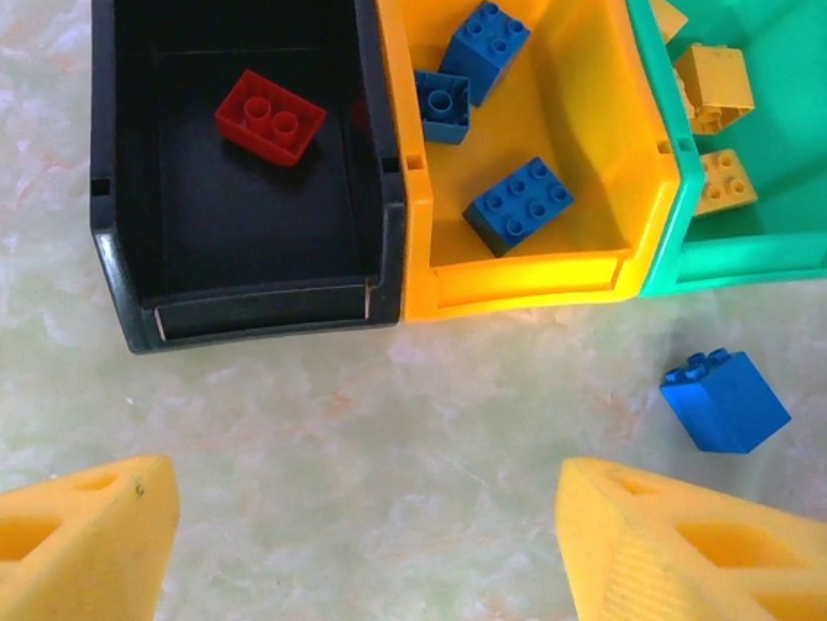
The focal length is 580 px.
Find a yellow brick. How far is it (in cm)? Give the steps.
Position in the image: (728, 189)
Opposite edges: (714, 153), (727, 208)
Span in the image = sqrt((727 - 714)**2 + (208 - 153)**2) = 57 px
Real span ~ 3.2 cm
Distance = focal length * real span / span in the image = 580 * 3.2 / 57 = 32.6 cm
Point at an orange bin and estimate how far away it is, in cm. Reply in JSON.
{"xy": [572, 103], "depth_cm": 30.7}
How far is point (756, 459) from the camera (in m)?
0.299
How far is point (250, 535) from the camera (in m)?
0.260
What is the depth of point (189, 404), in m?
0.273
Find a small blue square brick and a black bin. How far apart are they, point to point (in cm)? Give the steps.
Small blue square brick: at (725, 402), depth ~ 27.2 cm
Black bin: at (224, 244), depth ~ 29.2 cm
Difference in the image plane ~ 25.5 cm
Depth difference = 29.2 - 27.2 = 2.0 cm
Total distance = sqrt(difference in the image plane**2 + depth difference**2) = sqrt(25.5**2 + 2.0**2) = 25.6 cm
